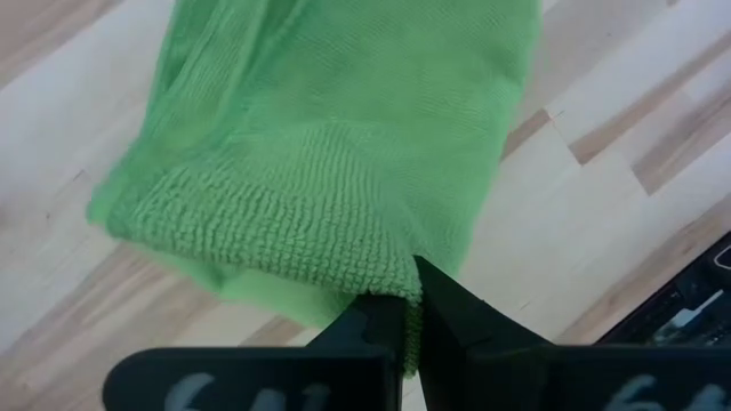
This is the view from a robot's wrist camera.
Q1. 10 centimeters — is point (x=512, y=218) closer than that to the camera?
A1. no

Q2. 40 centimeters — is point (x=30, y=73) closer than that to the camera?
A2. yes

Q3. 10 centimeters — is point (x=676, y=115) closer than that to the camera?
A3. no

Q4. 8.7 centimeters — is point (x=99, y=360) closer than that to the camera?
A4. no

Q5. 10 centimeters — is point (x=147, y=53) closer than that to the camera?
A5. no

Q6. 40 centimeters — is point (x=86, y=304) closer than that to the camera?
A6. yes

